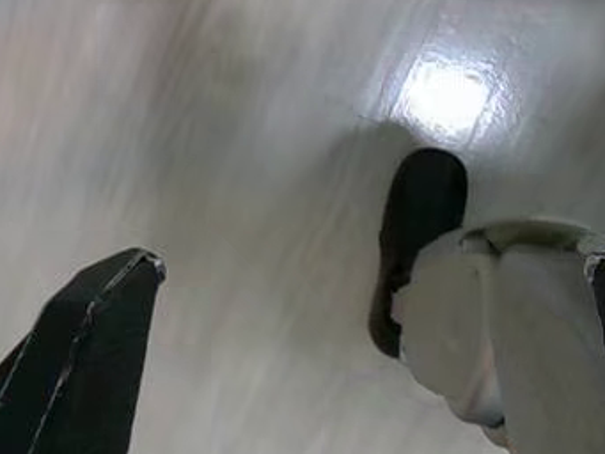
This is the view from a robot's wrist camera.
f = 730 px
Give the depth of the point at [277, 219] relative to the camera. No need to be exact.

Maybe 65 cm.

Pick the farther one: the point at [258, 417] or the point at [517, 38].

The point at [258, 417] is farther.

What is the distance between the camera and the point at [212, 233]? No need to be exact.

Around 66 cm.

